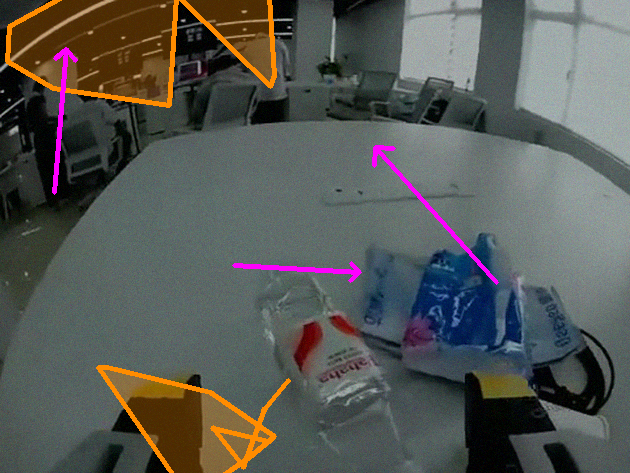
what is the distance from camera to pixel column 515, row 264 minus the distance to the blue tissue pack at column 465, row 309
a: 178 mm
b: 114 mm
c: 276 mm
b
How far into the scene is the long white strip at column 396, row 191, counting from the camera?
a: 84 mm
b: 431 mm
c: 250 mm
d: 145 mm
b
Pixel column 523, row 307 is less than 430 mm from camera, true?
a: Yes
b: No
a
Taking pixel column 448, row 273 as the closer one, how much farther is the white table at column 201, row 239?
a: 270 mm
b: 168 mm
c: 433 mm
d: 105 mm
d
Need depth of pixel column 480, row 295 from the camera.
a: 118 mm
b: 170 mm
b
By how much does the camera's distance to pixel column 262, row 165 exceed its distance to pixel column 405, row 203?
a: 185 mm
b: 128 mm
b
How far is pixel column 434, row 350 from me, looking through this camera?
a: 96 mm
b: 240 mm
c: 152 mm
c
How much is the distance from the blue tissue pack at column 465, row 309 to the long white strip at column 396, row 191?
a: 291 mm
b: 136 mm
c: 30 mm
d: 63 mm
a
